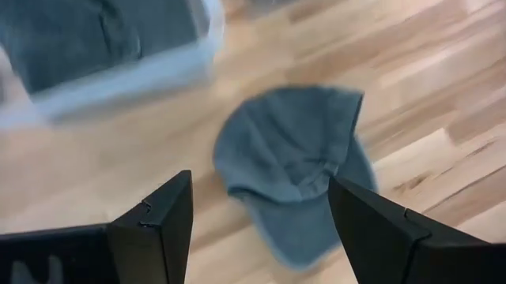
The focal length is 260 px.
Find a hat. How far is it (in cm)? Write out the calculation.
Location: (296, 170)
Endpoints: (281, 87), (310, 266)
Span in the image = √((310 - 281)² + (266 - 87)²) = 181 px
True span ≈ 23.8 cm
Distance = focal length · true span / span in the image = 260 · 23.8 / 181 = 34.2 cm
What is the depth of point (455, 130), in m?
0.378
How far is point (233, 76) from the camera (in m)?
0.364
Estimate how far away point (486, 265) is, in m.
0.042
